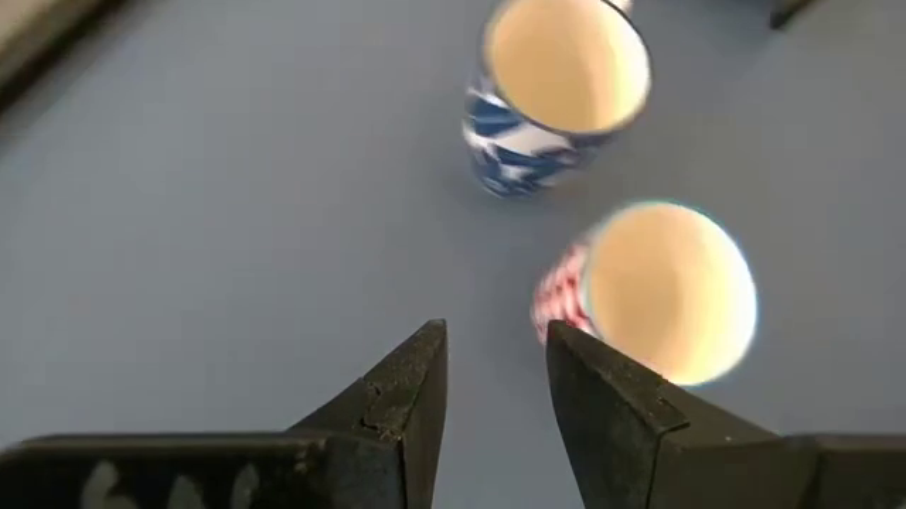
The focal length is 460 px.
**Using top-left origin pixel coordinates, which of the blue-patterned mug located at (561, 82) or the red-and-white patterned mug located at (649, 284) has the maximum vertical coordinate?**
The red-and-white patterned mug

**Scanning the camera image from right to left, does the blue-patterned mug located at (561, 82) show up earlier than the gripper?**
Yes

